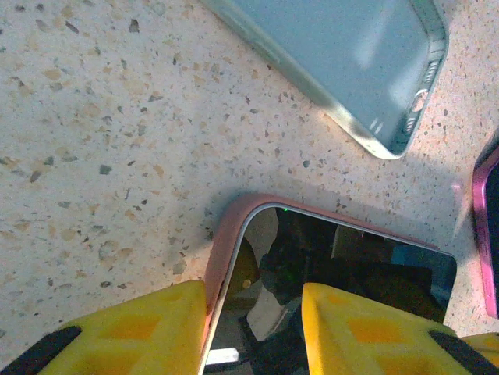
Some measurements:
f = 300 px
(1) If an object at the centre and the pale blue case at column 351, row 62 were listed from left to right, would the pale blue case at column 351, row 62 be listed after or before the centre object?
Solution: after
(2) Measuring x from the photo's centre, increasing to the left, is the pale blue case at column 351, row 62's horizontal error negative or positive?
Solution: negative
